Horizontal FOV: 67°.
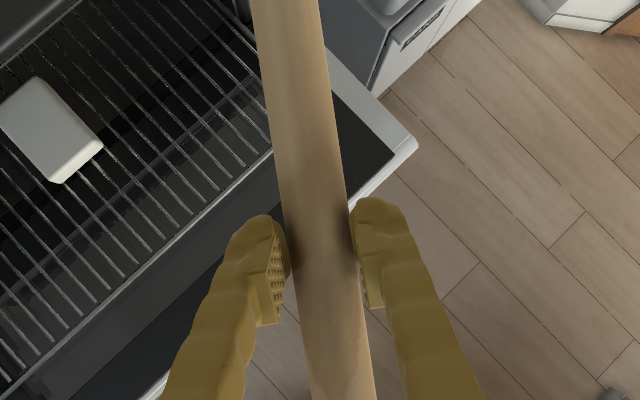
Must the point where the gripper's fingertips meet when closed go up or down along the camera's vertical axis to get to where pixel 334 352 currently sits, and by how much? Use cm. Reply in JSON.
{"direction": "down", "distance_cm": 3.5}

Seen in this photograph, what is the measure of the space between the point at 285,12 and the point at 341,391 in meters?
0.133

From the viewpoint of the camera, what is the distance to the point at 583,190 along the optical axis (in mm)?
1293

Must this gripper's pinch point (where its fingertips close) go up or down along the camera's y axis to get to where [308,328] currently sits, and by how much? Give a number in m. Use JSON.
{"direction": "down", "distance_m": 0.028}

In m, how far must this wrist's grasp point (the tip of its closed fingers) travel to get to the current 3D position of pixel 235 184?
0.168

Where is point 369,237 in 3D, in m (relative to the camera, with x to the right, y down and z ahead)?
(0.015, 0.011, 0.145)

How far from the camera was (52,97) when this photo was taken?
0.315 meters

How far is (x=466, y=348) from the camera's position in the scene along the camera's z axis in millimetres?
1241

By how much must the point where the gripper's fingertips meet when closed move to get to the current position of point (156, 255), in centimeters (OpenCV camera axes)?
(-10.9, 2.2, 14.9)

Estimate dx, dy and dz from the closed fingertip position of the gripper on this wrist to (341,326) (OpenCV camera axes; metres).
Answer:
(0.007, 0.027, -0.013)

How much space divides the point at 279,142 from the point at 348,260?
0.049m

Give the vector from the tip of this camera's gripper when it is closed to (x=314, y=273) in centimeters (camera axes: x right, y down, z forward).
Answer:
(-0.2, 1.0, -1.0)

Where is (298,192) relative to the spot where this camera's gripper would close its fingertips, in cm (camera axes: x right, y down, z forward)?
(-0.7, -1.8, -0.5)

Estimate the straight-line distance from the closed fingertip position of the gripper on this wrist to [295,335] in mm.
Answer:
1110

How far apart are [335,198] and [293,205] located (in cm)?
1.5

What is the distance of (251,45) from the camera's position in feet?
1.150

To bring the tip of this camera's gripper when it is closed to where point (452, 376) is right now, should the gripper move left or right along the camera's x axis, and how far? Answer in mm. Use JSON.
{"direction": "right", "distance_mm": 23}

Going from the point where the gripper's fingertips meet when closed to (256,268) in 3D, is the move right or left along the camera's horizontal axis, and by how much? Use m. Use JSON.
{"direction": "left", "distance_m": 0.018}

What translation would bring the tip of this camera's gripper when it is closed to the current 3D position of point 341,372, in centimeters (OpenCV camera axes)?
(0.7, 4.1, -1.5)

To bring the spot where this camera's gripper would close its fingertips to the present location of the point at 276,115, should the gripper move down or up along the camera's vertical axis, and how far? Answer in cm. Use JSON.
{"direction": "up", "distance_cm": 4.6}
